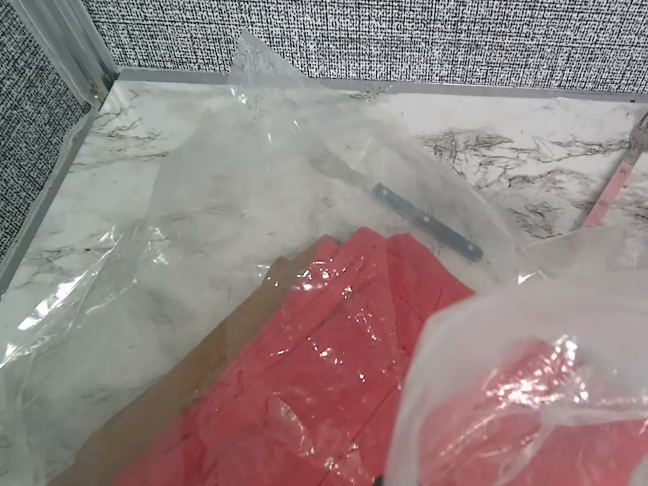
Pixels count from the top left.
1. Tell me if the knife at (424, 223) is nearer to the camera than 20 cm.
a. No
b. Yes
a
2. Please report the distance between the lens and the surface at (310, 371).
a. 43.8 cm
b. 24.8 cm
b
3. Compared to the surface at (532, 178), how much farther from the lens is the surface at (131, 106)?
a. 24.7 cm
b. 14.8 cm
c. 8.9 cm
c
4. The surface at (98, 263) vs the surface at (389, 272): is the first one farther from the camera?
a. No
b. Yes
b
